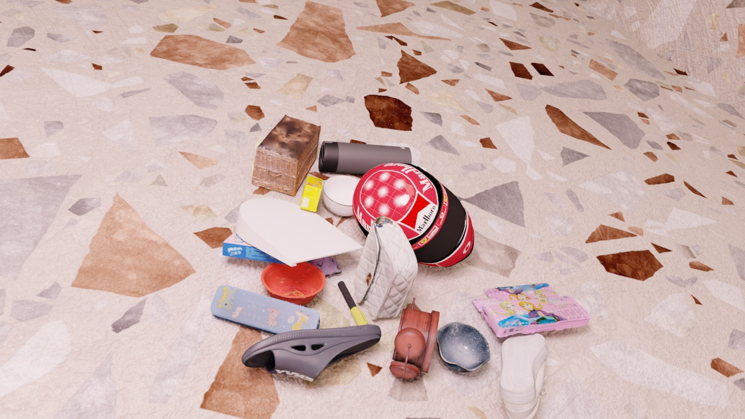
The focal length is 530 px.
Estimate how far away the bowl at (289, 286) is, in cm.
108.4
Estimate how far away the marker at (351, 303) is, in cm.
110.8
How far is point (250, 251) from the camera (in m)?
1.109
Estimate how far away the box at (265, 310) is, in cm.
101.6
